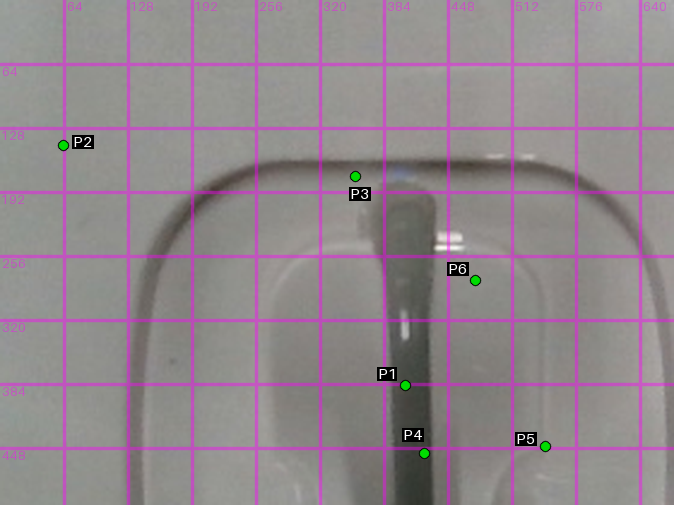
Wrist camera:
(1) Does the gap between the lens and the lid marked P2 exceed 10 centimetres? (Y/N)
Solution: Y
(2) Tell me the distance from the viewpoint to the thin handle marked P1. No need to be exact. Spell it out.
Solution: sixteen centimetres
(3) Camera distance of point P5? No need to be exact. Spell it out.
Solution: sixteen centimetres
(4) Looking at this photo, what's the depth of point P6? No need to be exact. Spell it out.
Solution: sixteen centimetres
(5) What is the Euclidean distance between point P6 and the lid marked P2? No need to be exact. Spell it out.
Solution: seven centimetres
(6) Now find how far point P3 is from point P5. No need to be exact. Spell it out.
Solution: six centimetres
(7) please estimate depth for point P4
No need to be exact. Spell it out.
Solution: fifteen centimetres
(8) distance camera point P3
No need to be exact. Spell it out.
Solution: sixteen centimetres
